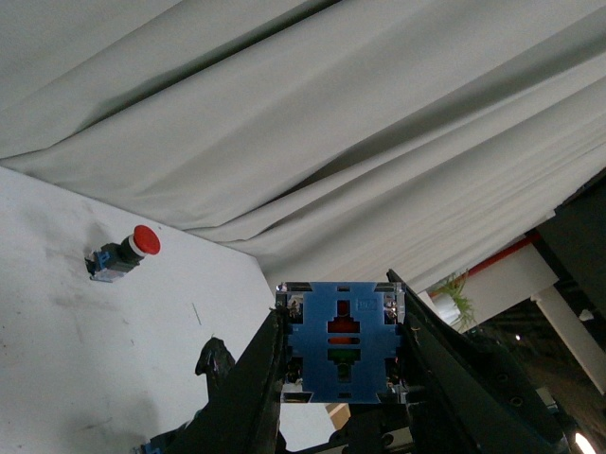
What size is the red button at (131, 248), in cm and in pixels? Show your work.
Real size ≈ 8.4 cm
Endpoints: (90, 275), (156, 233)
Apparent size = √((156 − 90)² + (275 − 233)²) = 78 px
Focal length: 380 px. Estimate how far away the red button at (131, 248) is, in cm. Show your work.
Distance from the camera = focal length × real size / apparent size = 380 × 8.4 / 78 = 40.9 cm
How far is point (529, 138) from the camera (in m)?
0.795
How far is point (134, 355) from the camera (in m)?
0.417
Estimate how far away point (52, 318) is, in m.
0.347
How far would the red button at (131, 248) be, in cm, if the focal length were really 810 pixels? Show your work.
Distance from the camera = focal length × real size / apparent size = 810 × 8.4 / 78 = 87.2 cm
